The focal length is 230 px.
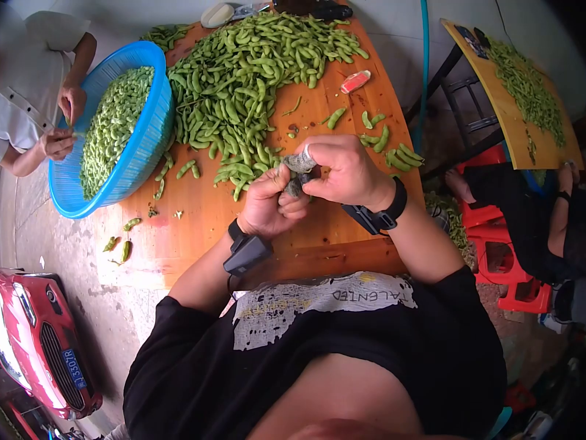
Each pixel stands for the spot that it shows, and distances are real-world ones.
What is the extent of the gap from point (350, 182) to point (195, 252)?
0.318 meters

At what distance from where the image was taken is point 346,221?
38.4 cm

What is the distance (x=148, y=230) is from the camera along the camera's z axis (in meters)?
0.415

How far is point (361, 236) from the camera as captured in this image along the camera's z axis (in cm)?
38.0

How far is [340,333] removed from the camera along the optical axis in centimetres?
20.9

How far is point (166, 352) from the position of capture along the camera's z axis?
204 millimetres

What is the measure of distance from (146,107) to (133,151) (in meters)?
0.073

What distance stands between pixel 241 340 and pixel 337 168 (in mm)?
217

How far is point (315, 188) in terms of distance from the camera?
0.261 meters

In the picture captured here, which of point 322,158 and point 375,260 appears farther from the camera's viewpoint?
point 375,260

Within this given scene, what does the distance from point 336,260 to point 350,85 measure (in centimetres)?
34.8

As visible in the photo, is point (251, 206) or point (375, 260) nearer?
point (251, 206)

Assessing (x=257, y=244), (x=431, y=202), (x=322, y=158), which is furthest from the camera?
(x=431, y=202)

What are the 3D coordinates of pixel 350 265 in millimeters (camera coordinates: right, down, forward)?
(101, 79, 377)

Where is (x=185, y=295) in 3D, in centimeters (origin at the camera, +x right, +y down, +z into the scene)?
(-16.5, 11.9, 30.7)

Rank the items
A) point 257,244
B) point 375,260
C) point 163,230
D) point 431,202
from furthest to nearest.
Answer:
point 431,202
point 163,230
point 375,260
point 257,244

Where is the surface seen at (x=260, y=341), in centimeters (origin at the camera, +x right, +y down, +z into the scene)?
(-3.5, 13.5, 22.2)

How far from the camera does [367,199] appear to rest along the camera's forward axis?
0.256m

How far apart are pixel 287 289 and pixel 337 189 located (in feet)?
0.474

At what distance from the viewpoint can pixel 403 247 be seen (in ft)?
1.006

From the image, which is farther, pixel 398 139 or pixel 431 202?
pixel 431 202

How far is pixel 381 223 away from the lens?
0.923ft

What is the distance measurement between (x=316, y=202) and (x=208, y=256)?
20.3 cm
